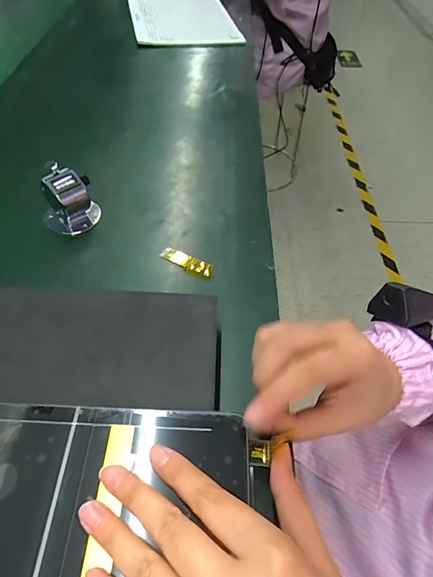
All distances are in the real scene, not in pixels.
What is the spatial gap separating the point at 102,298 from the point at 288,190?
1361 mm

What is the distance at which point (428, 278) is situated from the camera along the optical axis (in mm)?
1404

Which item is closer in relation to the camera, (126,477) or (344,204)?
(126,477)

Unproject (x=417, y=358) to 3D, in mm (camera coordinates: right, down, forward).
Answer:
(148, 52, 265)

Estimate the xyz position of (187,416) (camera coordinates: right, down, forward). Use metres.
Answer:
(-0.018, 0.078, 0.221)

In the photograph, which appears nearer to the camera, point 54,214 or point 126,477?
point 126,477

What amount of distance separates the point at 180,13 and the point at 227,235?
720 millimetres

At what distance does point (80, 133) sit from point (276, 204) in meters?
1.083

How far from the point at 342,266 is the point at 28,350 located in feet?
4.179

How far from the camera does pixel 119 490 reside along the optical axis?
0.611ft

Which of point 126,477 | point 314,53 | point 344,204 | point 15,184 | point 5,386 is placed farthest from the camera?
point 344,204

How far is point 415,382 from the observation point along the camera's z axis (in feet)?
0.855

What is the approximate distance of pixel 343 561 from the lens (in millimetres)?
284

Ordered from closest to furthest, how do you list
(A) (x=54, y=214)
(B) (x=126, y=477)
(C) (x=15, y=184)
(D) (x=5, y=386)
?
(B) (x=126, y=477) → (D) (x=5, y=386) → (A) (x=54, y=214) → (C) (x=15, y=184)

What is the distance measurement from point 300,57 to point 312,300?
778mm

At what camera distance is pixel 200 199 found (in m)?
0.414

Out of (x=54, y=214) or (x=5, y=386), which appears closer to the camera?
(x=5, y=386)

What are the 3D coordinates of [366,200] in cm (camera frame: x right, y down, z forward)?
(69.4, -40.8, 167.1)

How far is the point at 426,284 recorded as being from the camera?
139.9 cm

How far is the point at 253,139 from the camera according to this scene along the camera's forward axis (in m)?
0.502

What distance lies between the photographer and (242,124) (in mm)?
520

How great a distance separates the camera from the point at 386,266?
140.4cm

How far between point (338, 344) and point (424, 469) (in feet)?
0.585
